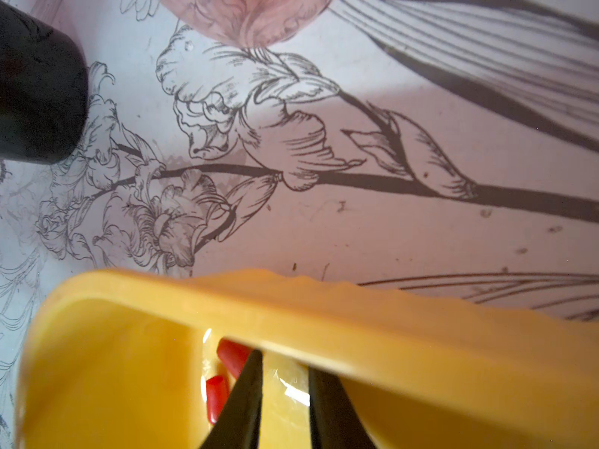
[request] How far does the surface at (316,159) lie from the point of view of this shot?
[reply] 102 mm.
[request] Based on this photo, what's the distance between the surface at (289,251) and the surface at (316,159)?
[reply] Roughly 37 mm in a straight line.
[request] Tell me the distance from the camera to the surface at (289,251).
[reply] 108 mm from the camera.
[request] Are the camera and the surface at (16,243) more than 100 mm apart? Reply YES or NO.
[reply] YES
